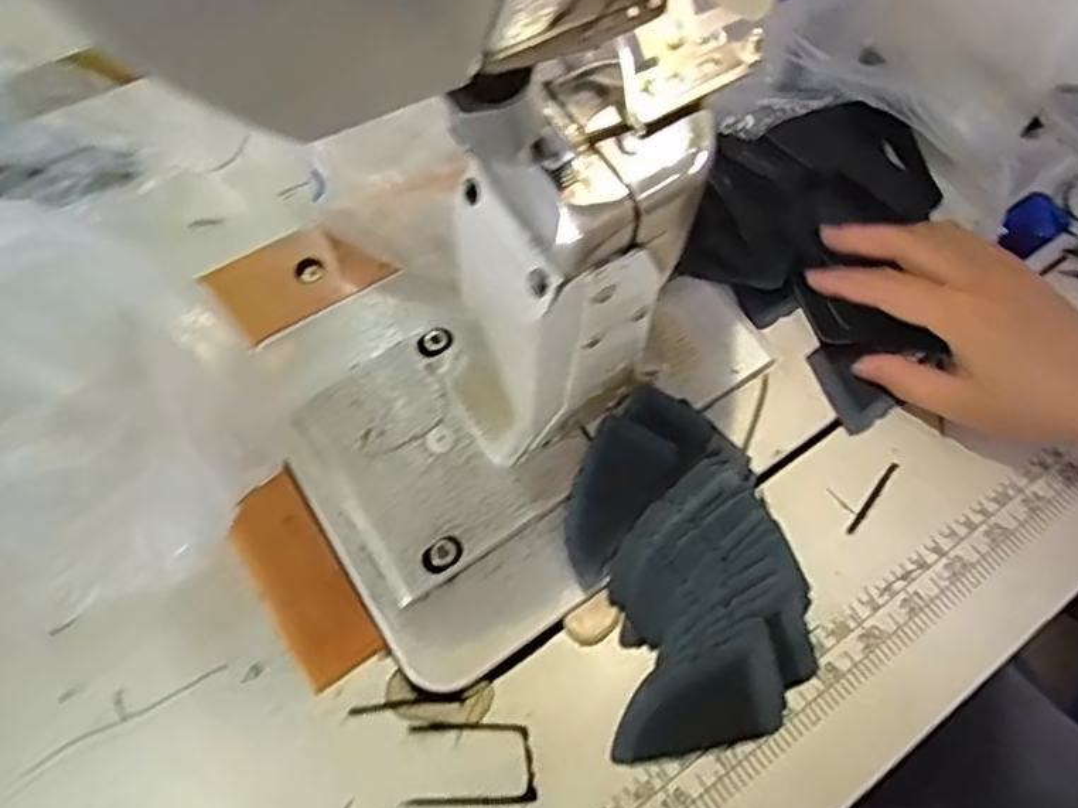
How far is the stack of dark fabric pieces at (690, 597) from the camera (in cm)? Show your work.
Opposite edges: (647, 385), (726, 746)
Actual size ≈ 15.3 cm
Size in the image = √((726 − 647)² + (746 − 385)²) = 370 px
Focal length ≈ 860 px
Depth = focal length × actual size ÷ size in the image = 860 × 15.3 ÷ 370 = 35.6 cm
